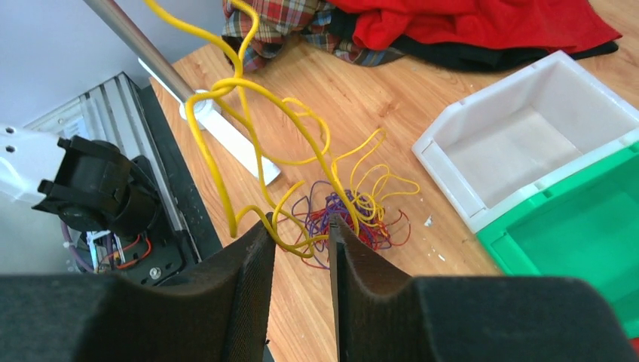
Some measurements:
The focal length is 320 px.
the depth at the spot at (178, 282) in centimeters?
7.2 cm
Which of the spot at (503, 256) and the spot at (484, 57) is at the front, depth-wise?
The spot at (503, 256)
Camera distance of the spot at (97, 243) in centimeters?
44.6 cm
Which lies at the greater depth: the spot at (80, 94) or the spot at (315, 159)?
The spot at (80, 94)
